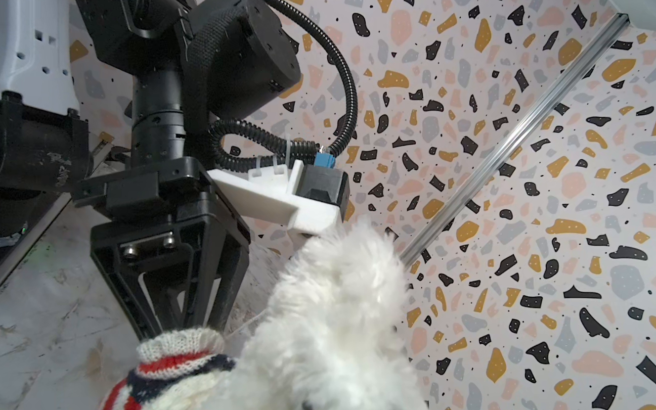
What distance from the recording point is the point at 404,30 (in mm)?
720

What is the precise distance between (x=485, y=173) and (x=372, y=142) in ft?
1.115

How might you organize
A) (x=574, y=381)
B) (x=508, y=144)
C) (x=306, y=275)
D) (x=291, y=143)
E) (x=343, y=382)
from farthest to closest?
(x=508, y=144), (x=574, y=381), (x=291, y=143), (x=306, y=275), (x=343, y=382)

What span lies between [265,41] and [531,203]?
76.2cm

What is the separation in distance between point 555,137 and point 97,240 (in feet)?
3.063

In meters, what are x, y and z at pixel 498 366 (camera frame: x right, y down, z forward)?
(0.356, 0.314, 0.649)

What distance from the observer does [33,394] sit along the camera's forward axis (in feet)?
1.032

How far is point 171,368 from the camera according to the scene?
0.179m

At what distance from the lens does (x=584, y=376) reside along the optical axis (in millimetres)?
534

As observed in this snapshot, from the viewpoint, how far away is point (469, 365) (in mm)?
693

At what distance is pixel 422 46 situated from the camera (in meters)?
0.743

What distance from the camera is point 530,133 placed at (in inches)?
33.48

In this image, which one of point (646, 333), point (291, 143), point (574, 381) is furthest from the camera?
point (574, 381)

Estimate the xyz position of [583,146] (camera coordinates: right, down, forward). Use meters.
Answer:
(0.601, -0.130, 0.722)

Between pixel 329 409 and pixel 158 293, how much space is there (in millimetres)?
174

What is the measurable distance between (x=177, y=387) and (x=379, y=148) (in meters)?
0.709

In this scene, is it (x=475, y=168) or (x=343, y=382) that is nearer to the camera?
(x=343, y=382)

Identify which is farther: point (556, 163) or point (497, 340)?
point (556, 163)

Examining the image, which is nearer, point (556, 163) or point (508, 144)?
point (556, 163)

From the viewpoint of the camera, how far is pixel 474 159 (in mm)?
889

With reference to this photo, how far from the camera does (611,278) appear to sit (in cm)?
56.7

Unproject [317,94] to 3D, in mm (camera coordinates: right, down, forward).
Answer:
(-19, -222, 732)

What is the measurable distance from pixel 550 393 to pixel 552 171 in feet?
1.526
